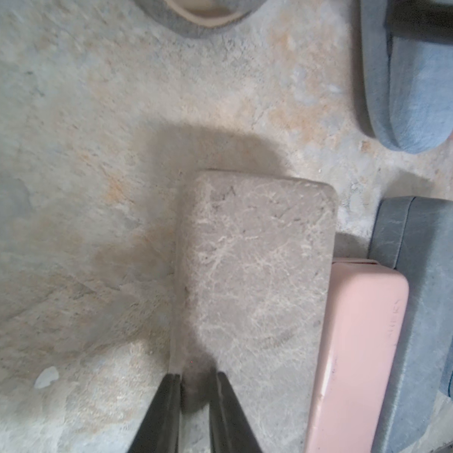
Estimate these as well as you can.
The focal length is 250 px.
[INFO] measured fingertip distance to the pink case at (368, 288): 9.2 centimeters
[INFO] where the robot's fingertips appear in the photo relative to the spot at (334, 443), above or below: above
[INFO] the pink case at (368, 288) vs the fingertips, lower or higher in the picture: higher
